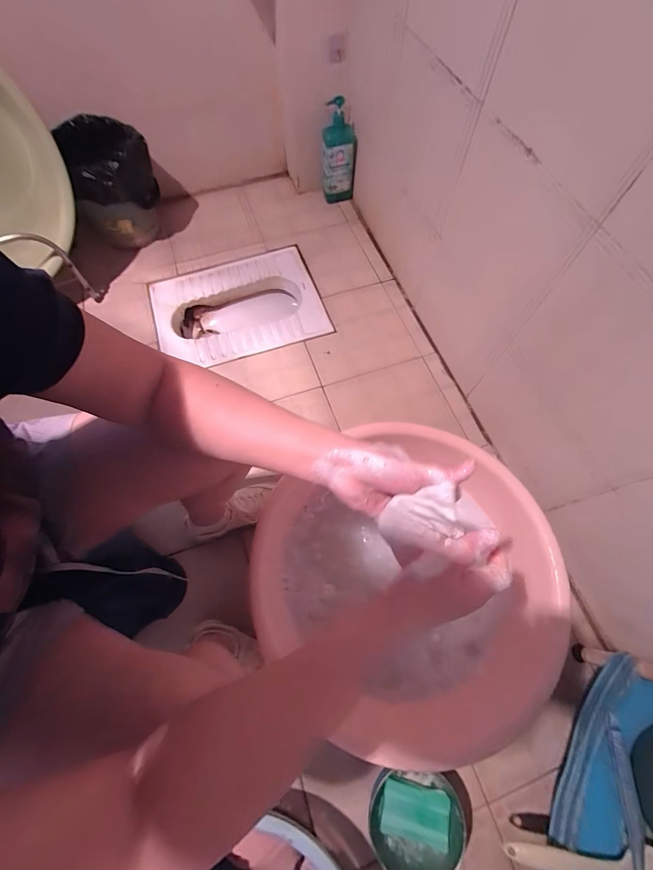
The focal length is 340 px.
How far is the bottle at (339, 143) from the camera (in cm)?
112.2
